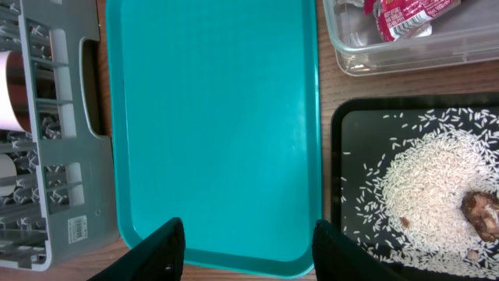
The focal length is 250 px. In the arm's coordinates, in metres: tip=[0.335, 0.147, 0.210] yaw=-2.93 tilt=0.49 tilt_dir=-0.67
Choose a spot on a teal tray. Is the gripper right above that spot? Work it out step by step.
Teal tray: pixel (214, 69)
Going straight down, the gripper lands at: (306, 159)
Error right in the picture ≈ -0.123 m
Error up in the picture ≈ 0.113 m
Picture right, in the arm's axes = (cos(yaw), sin(yaw)) = (cos(-2.93), sin(-2.93)) = (-0.978, -0.210)
Picture up, in the arm's axes = (-sin(yaw), cos(yaw)) = (0.210, -0.978)
Move = error right × picture right + error up × picture up = -0.123 × (-0.978, -0.210) + 0.113 × (0.210, -0.978) = (0.144, -0.085) m
Target = tip + move = (0.335, 0.147) + (0.144, -0.085) = (0.479, 0.062) m
Length of the move = √(0.144² + (-0.085)²) = 0.167 m
Lined up (within 0.02 m)? 0.167 ≥ 0.02, so no
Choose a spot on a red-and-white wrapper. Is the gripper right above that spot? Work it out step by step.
Red-and-white wrapper: pixel (402, 15)
Going straight down, the gripper lands at: (306, 159)
Error right in the picture ≈ 0.084 m
Error up in the picture ≈ 0.137 m
Picture right, in the arm's axes = (cos(yaw), sin(yaw)) = (cos(-2.93), sin(-2.93)) = (-0.978, -0.210)
Picture up, in the arm's axes = (-sin(yaw), cos(yaw)) = (0.210, -0.978)
Move = error right × picture right + error up × picture up = 0.084 × (-0.978, -0.210) + 0.137 × (0.210, -0.978) = (-0.053, -0.152) m
Target = tip + move = (0.335, 0.147) + (-0.053, -0.152) = (0.282, -0.005) m
Length of the move = √((-0.053)² + (-0.152)²) = 0.161 m
Lined up (within 0.02 m)? 0.161 ≥ 0.02, so no
